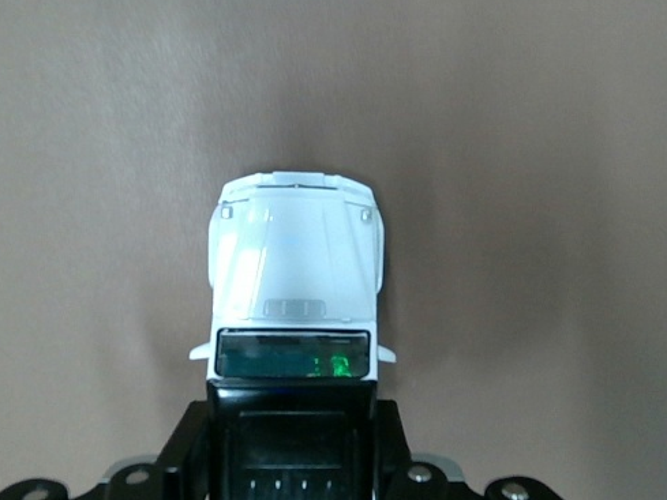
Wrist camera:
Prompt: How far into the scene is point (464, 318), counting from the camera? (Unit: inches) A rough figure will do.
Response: I'd estimate 7 inches.

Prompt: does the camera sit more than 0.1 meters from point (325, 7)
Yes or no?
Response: Yes.

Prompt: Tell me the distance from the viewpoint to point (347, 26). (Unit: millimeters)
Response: 165 millimeters or so.

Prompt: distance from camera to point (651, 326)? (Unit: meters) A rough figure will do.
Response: That's 0.19 meters.

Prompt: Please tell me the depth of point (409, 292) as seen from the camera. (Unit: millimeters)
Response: Roughly 181 millimeters from the viewpoint.

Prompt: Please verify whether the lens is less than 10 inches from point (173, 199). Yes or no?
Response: Yes.

